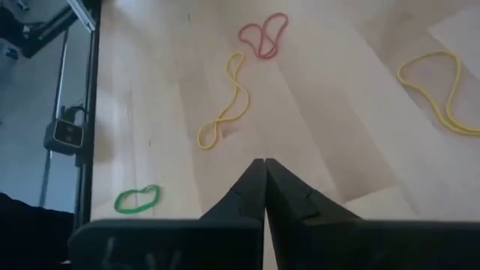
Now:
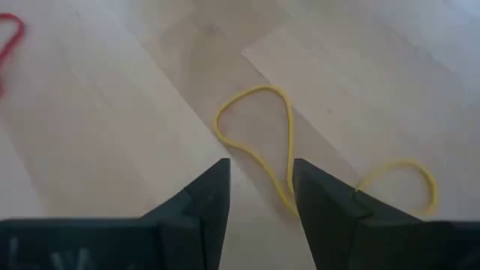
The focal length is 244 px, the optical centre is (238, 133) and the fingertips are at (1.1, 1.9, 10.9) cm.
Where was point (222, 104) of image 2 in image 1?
[406, 62]
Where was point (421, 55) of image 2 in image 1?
out of view
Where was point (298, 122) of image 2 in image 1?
[463, 74]
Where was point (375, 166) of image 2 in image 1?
out of view
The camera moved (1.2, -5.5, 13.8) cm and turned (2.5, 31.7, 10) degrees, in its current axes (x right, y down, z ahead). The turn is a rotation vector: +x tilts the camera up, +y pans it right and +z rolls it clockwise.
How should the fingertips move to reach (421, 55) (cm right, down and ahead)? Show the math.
Same point in image 1: out of view, so can't triangulate
Depth by eye ~ 15.6 cm
Right of the camera ~ 11.8 cm
Down from the camera ~ -5.1 cm
From the fingertips = (right, down, depth) - fingertips = (11.8, -5.1, 15.6) - (1.1, 1.9, 10.9) = (10.7, -7.0, 4.7) cm
Would closing now pinch that exact spot? no
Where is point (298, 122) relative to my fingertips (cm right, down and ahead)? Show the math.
Same point in image 1: (463, 74)
Lens distortion: small
Corrected for the turn = (463, 74) rotated by (-2.5, -31.7, -10) degrees = (276, 80)
Parallax in y = 80 - 122 = -42 px
Pixels from centre = 80 - 133 = -53 px
Depth = (focal length * move down - pixels from centre * move ahead) / parallax = (244 * (-5.5) - (-53) * 13.8) / (-42) = (-1342 - (-731.4)) / (-42) = -610.6 / (-42) = 14.5 cm
Right of the camera = (x - centre x) * depth / focal length = (298 - 238) * 14.5 / 244 = 3.6 cm
Down from the camera = (y - centre y) * depth / focal length = (122 - 133) * 14.5 / 244 = -0.7 cm
From the fingertips = (right, down, depth) - fingertips = (3.6, -0.7, 14.5) - (1.1, 1.9, 10.9) = (2.5, -2.6, 3.6) cm
Would closing now pinch that exact spot? no
